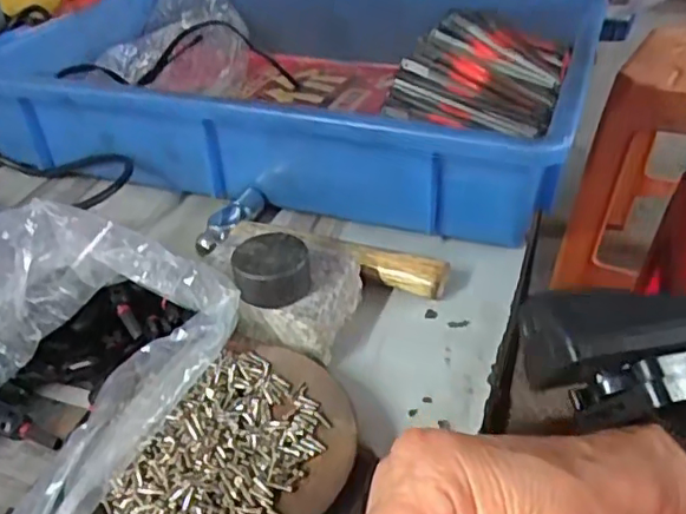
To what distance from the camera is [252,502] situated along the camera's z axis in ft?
0.848

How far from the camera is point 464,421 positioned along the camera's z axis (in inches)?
12.04

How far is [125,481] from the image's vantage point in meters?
0.262

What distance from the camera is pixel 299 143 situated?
41.5cm

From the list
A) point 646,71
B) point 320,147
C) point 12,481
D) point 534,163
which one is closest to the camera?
point 12,481

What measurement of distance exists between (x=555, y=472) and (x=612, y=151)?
108.8 cm

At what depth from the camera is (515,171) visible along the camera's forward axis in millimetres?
375

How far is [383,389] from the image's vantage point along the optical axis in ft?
1.062

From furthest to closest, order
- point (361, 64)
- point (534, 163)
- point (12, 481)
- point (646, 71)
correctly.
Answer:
point (646, 71), point (361, 64), point (534, 163), point (12, 481)

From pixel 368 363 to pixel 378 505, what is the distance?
166mm

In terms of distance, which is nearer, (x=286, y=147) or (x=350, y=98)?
(x=286, y=147)

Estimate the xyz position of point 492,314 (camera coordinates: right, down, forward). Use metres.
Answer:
(0.080, 0.031, 0.367)

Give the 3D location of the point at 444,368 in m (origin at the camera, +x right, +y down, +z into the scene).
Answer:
(0.050, 0.055, 0.334)

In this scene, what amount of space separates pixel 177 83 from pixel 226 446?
413 millimetres

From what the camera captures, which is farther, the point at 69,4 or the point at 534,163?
the point at 69,4

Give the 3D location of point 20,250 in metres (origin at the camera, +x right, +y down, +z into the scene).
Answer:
(-0.144, -0.003, 0.297)

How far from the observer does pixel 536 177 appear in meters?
0.380

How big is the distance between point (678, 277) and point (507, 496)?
66.9 centimetres

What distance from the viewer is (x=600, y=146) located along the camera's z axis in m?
1.172

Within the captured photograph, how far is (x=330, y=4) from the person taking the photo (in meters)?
0.663

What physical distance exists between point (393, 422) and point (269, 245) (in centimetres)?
10.6

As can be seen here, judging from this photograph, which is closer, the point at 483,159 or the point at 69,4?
the point at 483,159

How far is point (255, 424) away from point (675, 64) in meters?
1.100
